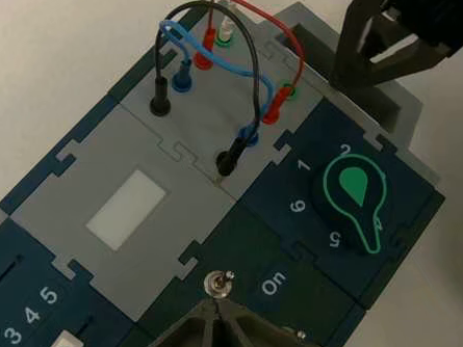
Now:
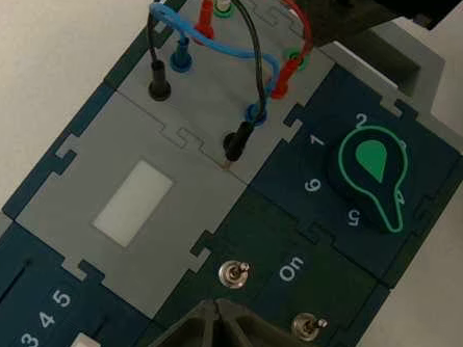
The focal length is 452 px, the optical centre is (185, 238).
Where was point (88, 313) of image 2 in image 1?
[74, 311]
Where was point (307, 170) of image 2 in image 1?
[293, 192]
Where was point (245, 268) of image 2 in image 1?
[230, 277]
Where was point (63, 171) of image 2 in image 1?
[62, 173]
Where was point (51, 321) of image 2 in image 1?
[36, 317]
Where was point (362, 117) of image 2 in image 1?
[346, 148]
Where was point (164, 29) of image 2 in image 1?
[168, 52]
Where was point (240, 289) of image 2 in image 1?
[224, 299]
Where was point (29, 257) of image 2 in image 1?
[20, 252]
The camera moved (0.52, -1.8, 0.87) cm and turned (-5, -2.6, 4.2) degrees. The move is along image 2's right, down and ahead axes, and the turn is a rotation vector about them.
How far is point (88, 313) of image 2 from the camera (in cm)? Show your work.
Match in image 1: (74, 311)
Lens distortion: small
Without the rotation = (74, 311) rotated by (5, 2.6, -4.2) degrees = (101, 278)
Disparity in y = 278 - 313 = -35 px
Pixels from centre = 278 - 238 = 40 px
Depth = (focal length × move down - pixels from centre × move ahead) / disparity = (452 × (-1.8) - 40 × 0.87) / (-35) = (-813.6 - 34.8) / (-35) = -848.4 / (-35) = 24.2 cm
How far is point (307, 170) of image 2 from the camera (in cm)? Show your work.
Match in image 1: (293, 192)
Lens distortion: small
Without the rotation = (293, 192) rotated by (5, 2.6, -4.2) degrees = (311, 142)
Disparity in y = 142 - 170 = -28 px
Pixels from centre = 142 - 238 = -96 px
Depth = (focal length × move down - pixels from centre × move ahead) / disparity = (452 × (-1.8) - (-96) × 0.87) / (-28) = (-813.6 - (-83.52)) / (-28) = -730.08 / (-28) = 26.1 cm
